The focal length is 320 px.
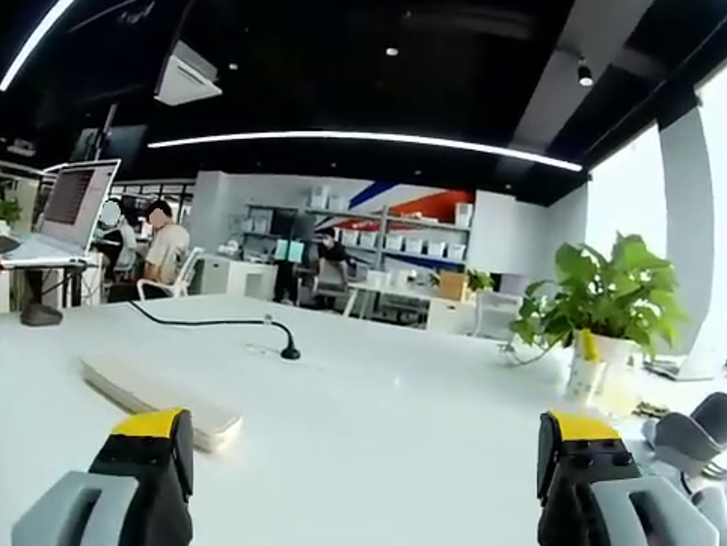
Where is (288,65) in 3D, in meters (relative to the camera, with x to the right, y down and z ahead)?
(-0.781, -2.151, 2.734)

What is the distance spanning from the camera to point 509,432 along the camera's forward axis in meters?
0.372

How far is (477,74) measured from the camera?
250.4 centimetres

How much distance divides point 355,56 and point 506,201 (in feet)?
11.778

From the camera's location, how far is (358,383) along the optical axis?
0.512 meters

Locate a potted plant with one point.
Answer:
(614, 303)

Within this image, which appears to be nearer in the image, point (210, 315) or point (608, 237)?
point (210, 315)

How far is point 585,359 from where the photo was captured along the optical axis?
496 millimetres

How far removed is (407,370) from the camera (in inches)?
24.58

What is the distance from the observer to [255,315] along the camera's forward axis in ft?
2.982

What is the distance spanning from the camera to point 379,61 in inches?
101.55

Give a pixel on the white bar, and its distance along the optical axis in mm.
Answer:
(160, 397), 305 mm

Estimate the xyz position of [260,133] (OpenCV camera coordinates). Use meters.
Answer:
(-1.444, -1.943, 3.976)

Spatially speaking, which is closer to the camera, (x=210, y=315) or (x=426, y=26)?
(x=210, y=315)

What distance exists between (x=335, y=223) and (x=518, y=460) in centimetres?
529.0

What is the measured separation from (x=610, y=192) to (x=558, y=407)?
3741mm

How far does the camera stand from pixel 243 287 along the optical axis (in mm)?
3633

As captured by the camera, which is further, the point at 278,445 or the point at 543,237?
the point at 543,237

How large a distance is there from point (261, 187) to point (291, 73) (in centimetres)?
298.0
